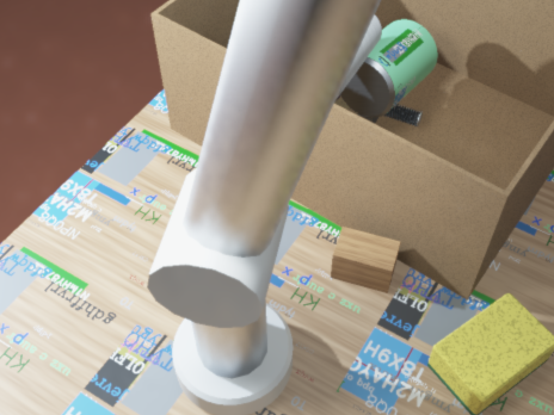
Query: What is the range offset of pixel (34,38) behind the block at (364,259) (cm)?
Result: About 159 centimeters
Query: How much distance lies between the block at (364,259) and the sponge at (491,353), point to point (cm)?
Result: About 15 centimeters
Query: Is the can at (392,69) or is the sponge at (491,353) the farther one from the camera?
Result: The can
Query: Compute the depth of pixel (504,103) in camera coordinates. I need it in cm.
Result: About 90 centimeters
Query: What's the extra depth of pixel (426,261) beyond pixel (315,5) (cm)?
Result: About 42 centimeters
